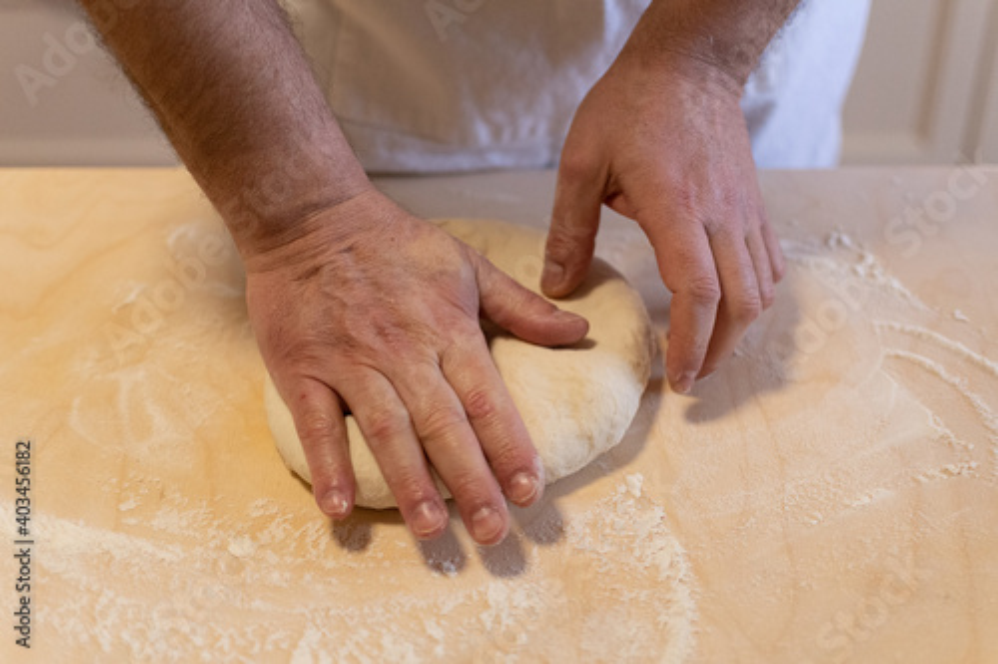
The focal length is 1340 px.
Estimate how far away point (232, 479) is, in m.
0.59
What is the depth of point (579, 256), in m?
0.64
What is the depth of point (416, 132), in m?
0.77
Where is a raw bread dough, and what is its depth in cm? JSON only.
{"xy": [529, 371], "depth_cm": 60.0}
